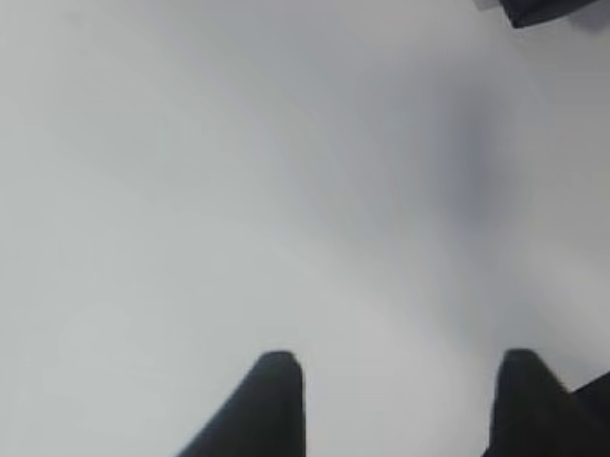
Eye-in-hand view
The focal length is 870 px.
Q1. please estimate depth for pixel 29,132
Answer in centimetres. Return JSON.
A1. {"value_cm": 42}

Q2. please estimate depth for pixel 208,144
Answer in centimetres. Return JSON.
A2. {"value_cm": 42}

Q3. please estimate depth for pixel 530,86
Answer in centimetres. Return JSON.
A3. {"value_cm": 43}

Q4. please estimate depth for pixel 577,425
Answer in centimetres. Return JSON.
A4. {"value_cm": 10}

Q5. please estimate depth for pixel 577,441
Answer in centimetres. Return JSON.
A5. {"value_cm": 9}

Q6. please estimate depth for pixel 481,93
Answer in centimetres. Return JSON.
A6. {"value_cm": 43}

